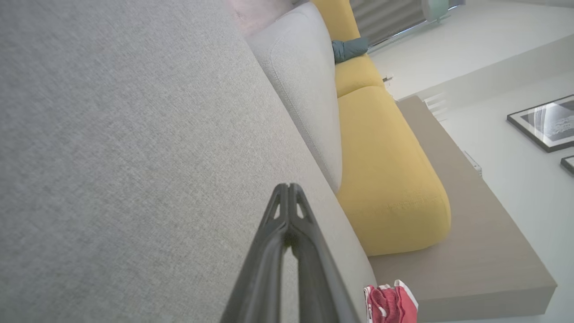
Operator: From where this photo was taken, how far away is the surface at (452, 38), in centimeters?
Robot: About 221.4cm.
Operator: Let me know the depth of the surface at (44, 162). Use centimeters.
Robot: About 10.4cm.
Operator: how far away is the surface at (443, 292) from the camera in this shot
Use centimeters.
Robot: About 75.0cm.
Operator: Taking depth into account, what's the distance between the surface at (44, 162) and the surface at (290, 158), in centimeters?
Robot: About 27.7cm.
Operator: Please identify which of the surface at (476, 205) and the surface at (344, 137) is nearest the camera.
Robot: The surface at (476, 205).
Operator: Need depth of the surface at (49, 146) from the camera. Use centimeters.
Robot: About 10.7cm.
